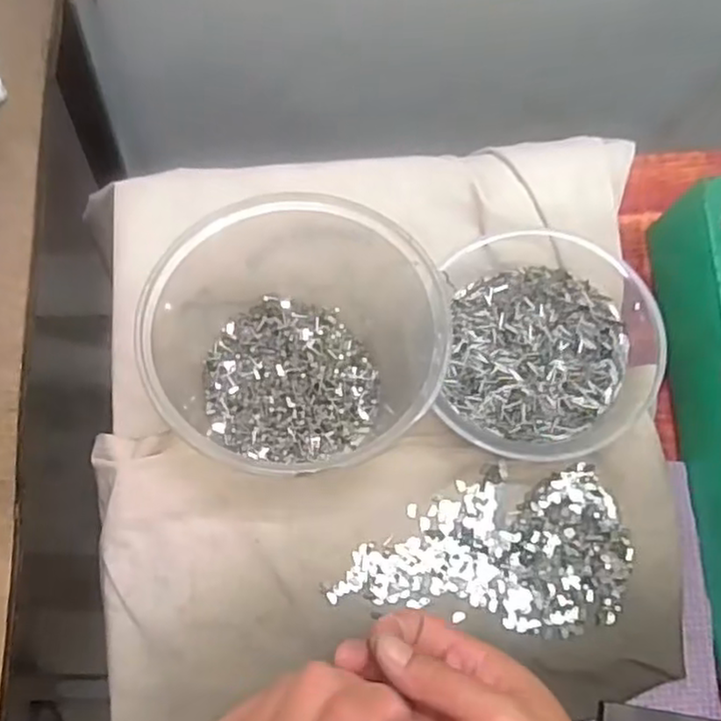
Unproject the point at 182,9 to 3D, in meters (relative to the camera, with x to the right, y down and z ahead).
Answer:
(-0.143, -0.269, 0.570)

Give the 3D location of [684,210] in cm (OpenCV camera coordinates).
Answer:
(17.2, -7.7, 42.8)

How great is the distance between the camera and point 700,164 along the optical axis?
0.492 m

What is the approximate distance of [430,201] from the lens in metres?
0.448

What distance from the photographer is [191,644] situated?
33.9 centimetres

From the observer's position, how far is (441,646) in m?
0.310

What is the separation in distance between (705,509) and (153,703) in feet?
1.017

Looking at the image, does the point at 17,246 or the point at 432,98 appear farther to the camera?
the point at 432,98

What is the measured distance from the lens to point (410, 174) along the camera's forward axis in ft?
1.494

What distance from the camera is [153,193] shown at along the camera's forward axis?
0.433 metres

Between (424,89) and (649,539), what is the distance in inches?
17.90

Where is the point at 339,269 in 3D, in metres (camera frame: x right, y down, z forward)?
(-0.015, -0.052, 0.428)

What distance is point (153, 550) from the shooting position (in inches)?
14.00

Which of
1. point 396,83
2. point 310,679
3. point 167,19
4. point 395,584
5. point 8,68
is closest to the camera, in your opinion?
point 310,679

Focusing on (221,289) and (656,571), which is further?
(221,289)

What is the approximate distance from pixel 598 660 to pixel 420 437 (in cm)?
14.6

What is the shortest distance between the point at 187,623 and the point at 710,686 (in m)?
0.273

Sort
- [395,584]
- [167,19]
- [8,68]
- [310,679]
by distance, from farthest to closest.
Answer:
[167,19] → [8,68] → [395,584] → [310,679]

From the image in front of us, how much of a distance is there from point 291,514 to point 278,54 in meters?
0.430

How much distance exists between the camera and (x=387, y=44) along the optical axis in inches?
25.58

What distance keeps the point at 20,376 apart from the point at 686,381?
0.366 meters

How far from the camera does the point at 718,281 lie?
0.397m

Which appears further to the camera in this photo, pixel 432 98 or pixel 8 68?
pixel 432 98
